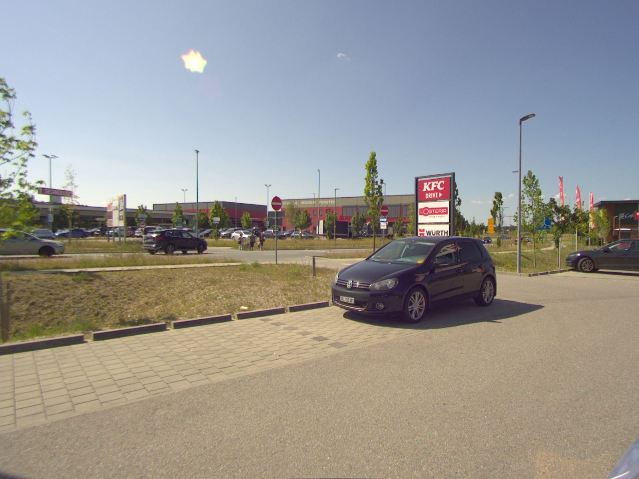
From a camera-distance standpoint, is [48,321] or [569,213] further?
[569,213]

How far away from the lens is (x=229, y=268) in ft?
50.1

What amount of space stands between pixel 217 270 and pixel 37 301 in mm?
5237

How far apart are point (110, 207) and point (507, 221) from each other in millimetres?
41972

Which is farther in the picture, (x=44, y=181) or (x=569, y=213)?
(x=569, y=213)

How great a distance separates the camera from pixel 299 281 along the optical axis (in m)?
12.1

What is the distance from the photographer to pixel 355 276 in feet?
23.2

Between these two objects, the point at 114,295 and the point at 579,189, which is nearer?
the point at 114,295

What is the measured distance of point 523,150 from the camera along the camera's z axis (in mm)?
15290

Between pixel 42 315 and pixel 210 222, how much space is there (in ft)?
127

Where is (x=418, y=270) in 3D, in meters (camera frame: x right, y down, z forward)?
(1.77, 0.53, 6.98)

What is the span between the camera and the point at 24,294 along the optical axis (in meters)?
11.2

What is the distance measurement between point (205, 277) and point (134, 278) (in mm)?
2280

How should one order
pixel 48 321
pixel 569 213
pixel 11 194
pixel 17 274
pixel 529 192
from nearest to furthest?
1. pixel 11 194
2. pixel 48 321
3. pixel 17 274
4. pixel 529 192
5. pixel 569 213

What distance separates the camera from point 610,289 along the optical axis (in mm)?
10976

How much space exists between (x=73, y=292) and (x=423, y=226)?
1581cm

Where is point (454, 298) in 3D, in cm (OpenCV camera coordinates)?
(261, 110, 756)

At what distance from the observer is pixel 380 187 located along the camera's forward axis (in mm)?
27301

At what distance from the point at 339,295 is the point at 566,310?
184 inches

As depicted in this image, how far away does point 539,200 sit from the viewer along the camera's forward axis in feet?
79.6

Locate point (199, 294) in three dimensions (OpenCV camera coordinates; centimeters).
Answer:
(-327, 145, 1100)

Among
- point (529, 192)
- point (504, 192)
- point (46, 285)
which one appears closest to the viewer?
point (46, 285)

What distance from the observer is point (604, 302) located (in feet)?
28.3
